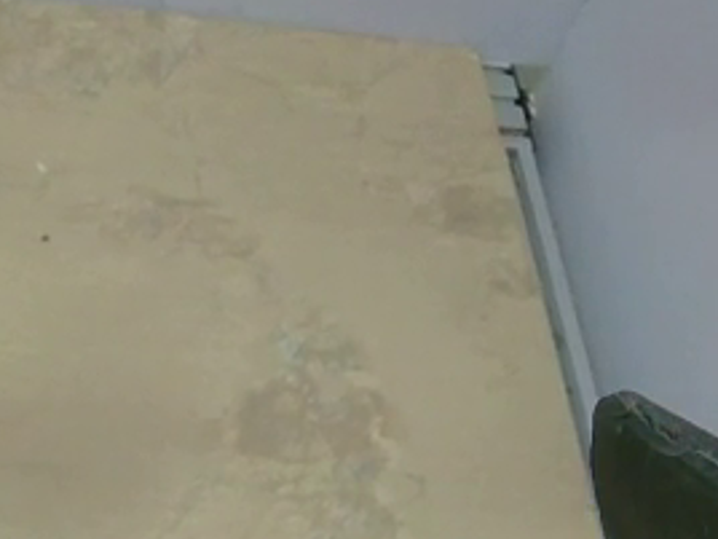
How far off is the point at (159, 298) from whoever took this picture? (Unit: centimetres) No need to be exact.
55
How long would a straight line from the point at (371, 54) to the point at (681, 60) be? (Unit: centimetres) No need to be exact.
20
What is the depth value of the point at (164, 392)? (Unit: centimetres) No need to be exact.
51
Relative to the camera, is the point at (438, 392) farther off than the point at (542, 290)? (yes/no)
no
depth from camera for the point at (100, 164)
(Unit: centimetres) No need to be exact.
59
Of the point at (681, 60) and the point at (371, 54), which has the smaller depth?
point at (681, 60)
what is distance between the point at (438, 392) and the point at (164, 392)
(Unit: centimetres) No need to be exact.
14
